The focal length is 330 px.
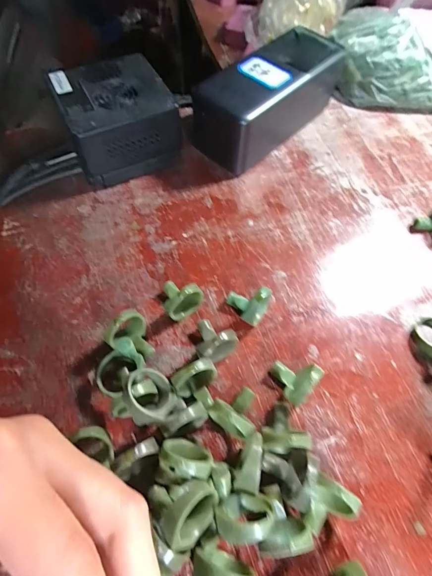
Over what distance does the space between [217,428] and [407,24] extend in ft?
1.186

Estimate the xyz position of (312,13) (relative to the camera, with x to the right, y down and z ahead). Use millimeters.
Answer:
(88, -249, 297)

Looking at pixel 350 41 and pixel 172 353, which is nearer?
pixel 172 353

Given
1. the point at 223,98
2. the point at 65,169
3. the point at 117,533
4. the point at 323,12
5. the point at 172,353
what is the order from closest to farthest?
the point at 117,533 < the point at 172,353 < the point at 223,98 < the point at 65,169 < the point at 323,12

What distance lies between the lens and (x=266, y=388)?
7.30 inches

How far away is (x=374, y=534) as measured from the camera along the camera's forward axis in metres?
0.155

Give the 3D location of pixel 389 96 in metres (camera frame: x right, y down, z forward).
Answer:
(0.154, -0.170, 0.291)

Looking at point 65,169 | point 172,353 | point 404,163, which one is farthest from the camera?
point 404,163

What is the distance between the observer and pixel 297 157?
0.889 ft

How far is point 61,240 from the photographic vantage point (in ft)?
0.754

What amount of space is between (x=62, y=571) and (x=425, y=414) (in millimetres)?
183

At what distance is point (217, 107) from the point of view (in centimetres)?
22.8

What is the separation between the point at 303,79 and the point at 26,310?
25.2cm

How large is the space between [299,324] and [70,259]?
6.25 inches

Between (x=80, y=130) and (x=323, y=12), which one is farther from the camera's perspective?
(x=323, y=12)

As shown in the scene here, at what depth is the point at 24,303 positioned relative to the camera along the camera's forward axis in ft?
0.677

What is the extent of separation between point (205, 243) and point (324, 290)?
0.087 metres

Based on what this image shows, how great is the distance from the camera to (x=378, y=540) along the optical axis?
0.504 ft

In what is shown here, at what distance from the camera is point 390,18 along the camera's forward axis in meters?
0.290

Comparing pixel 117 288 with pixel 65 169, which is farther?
pixel 65 169

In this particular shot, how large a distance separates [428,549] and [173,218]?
0.770 feet

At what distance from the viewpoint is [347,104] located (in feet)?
0.986

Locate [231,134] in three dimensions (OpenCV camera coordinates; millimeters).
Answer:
(11, -112, 239)
